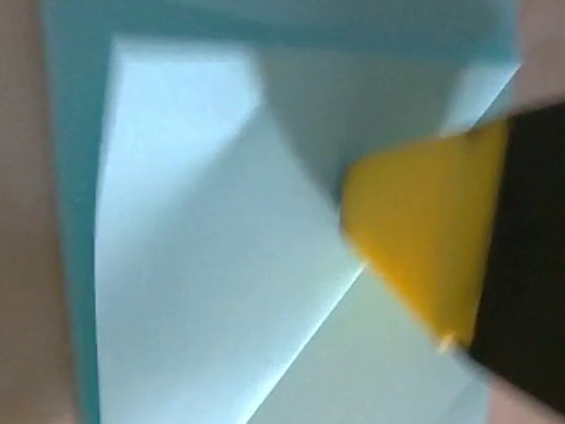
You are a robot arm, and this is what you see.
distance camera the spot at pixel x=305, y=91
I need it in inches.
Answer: Looks like 4.8 inches.
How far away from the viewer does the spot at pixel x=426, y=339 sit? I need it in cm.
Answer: 14.6 centimeters from the camera.
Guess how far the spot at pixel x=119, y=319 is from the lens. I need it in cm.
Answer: Depth: 11.2 centimeters.
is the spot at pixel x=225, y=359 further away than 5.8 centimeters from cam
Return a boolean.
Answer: True
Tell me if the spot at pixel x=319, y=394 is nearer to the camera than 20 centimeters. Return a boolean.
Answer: True
